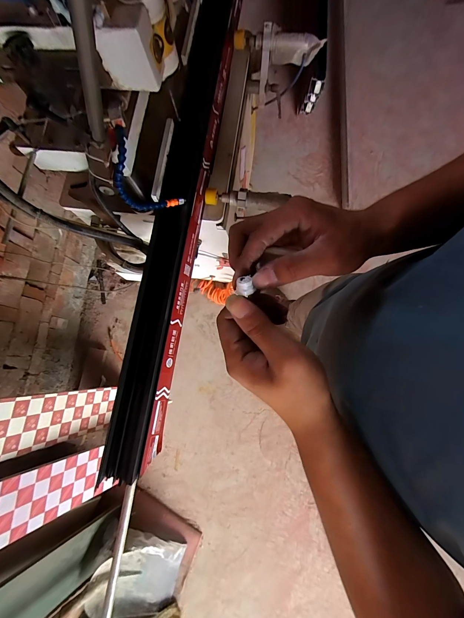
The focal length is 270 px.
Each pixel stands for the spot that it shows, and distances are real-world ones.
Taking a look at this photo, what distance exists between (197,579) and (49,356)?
1.285 m

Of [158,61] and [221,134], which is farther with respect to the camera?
[221,134]

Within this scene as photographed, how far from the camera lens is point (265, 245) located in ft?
0.746

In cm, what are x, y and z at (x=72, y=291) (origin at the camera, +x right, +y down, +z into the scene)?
(-86.1, -9.7, 145.2)

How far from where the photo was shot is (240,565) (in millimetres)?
1246

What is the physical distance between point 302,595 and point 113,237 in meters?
1.693

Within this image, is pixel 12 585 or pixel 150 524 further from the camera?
pixel 150 524

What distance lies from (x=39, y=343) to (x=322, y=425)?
1.420 m

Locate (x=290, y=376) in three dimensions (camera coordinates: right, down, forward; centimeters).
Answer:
(4.4, 5.2, 20.5)

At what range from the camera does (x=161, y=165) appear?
0.680 metres

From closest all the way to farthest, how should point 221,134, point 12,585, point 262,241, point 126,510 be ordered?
point 262,241
point 126,510
point 221,134
point 12,585

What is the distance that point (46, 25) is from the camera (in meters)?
0.445

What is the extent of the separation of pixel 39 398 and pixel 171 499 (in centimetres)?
84.2

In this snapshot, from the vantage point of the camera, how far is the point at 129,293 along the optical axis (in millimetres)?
1555

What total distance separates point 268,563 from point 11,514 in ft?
3.644

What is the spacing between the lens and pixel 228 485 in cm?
133.0

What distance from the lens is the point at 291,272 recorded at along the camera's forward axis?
221mm

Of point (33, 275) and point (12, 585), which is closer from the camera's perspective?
point (12, 585)

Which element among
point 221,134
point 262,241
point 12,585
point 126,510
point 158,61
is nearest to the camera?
point 262,241

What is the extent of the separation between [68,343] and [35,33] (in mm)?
1297

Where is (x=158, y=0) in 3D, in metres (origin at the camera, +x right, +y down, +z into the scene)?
(-0.126, -0.531, 0.460)

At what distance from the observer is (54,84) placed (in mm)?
518

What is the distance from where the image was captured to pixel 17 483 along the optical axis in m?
0.803
